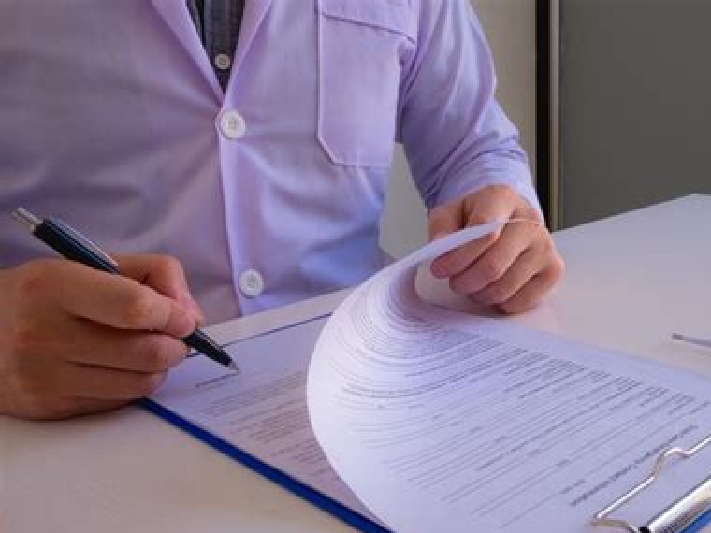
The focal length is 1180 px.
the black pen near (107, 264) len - 14.3 centimetres.
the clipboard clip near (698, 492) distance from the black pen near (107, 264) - 32.7 centimetres.
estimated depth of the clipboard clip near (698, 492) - 50.9 centimetres.
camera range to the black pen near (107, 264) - 62.7 centimetres.
